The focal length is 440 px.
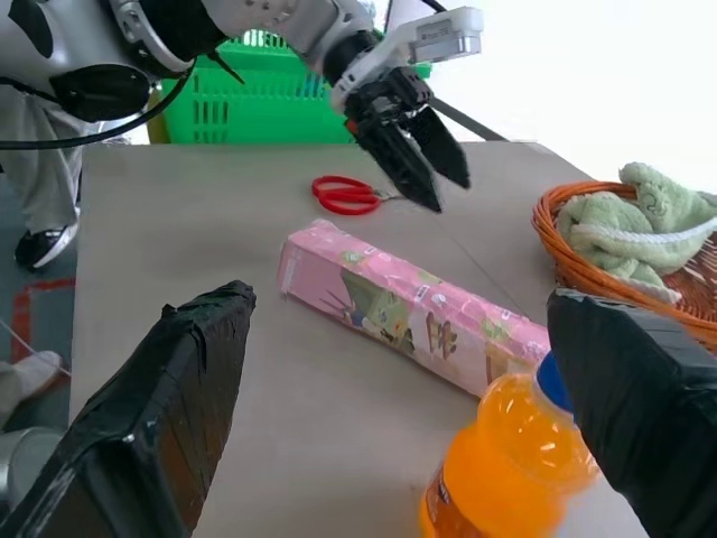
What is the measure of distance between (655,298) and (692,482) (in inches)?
16.41

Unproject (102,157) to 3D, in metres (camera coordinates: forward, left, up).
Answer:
(0.515, 0.293, 0.129)

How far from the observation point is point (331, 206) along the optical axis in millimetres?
504

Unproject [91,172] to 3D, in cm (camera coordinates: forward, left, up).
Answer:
(48.8, 29.0, 10.6)

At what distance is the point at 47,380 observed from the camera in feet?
3.497

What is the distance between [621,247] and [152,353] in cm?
46.2

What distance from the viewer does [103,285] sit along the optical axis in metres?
0.358

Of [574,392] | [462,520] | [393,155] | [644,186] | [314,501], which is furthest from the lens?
[644,186]

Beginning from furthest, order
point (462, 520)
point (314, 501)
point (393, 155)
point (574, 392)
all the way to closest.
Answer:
point (393, 155) > point (314, 501) > point (462, 520) > point (574, 392)

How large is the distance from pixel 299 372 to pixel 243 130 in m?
0.392

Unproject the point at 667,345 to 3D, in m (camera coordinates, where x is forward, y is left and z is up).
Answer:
(0.066, -0.047, -0.012)

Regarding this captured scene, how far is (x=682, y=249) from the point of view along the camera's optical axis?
0.444 m

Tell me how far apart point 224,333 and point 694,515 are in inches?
3.03

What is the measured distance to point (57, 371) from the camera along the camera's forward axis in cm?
109.5

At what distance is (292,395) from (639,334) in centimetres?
25.9

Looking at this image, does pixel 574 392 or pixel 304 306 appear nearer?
pixel 574 392

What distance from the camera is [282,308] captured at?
362mm

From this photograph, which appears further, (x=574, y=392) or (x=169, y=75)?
(x=169, y=75)

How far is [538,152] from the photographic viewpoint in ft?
2.672

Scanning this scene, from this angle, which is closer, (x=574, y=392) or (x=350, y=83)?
(x=574, y=392)

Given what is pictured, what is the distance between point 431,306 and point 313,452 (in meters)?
0.123

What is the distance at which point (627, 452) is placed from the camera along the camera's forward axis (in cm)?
7.2

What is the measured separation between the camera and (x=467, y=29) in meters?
0.277
